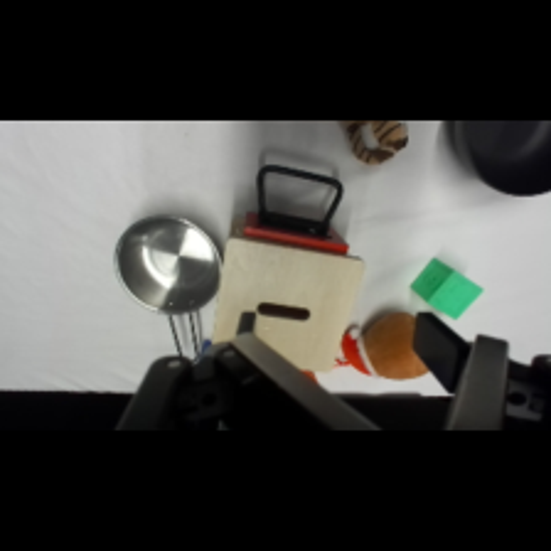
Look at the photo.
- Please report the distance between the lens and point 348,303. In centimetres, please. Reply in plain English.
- Close to 34.4 cm.
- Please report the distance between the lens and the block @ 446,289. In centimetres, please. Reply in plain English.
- Close to 41.1 cm.
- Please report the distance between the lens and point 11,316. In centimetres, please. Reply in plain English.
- Close to 44.6 cm.
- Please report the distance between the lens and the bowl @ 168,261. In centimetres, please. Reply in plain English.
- Close to 42.2 cm.
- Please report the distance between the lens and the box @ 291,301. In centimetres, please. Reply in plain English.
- Close to 33.8 cm.
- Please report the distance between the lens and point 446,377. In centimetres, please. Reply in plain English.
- Close to 12.2 cm.
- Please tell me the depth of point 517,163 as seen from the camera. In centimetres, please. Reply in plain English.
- Depth: 38.8 cm.
